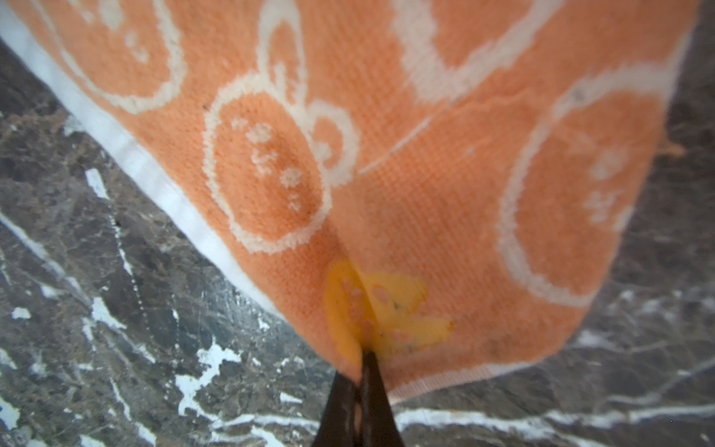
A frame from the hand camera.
Query: Tell me which of the surface at (277, 335) and the surface at (251, 60) is more distant from the lens.
Result: The surface at (277, 335) sits farther back.
Query: the camera and the surface at (452, 124) more than 17 centimetres apart?
Result: no
Query: what depth is the surface at (252, 273) at
Result: Somewhere near 9.0 centimetres.
